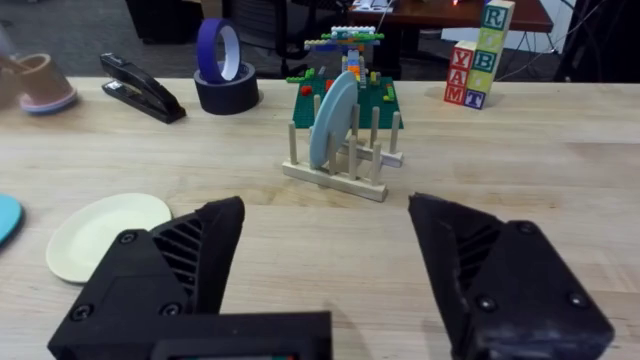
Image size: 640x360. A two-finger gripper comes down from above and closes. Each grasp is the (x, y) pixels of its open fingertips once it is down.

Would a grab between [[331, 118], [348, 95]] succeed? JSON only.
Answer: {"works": false, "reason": "too_narrow"}

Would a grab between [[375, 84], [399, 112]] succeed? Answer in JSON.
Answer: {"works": false, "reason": "misses"}

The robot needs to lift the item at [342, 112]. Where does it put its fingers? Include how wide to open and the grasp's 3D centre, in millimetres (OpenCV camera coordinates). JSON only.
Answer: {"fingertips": [[315, 106], [365, 106]], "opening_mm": 53, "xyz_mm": [17, -73, 392]}

